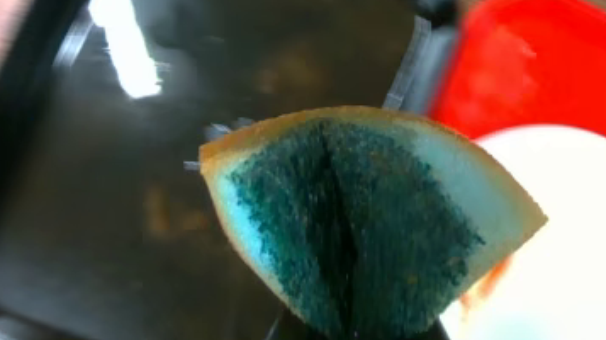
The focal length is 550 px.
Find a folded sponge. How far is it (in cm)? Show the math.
Position in the image: (360, 211)
Opposite edges: (270, 289), (462, 138)
Size in pixels = sqrt((462 - 270)^2 + (289 - 138)^2) = 244 px
Real size: about 3.2 cm
Depth = focal length * real size / size in pixels = 550 * 3.2 / 244 = 7.2 cm
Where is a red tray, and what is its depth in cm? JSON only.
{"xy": [562, 65], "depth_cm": 31.9}
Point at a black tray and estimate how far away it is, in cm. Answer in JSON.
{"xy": [140, 101], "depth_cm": 28.8}
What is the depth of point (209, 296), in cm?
29.2
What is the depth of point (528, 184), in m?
0.311
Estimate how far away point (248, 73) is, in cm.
29.5
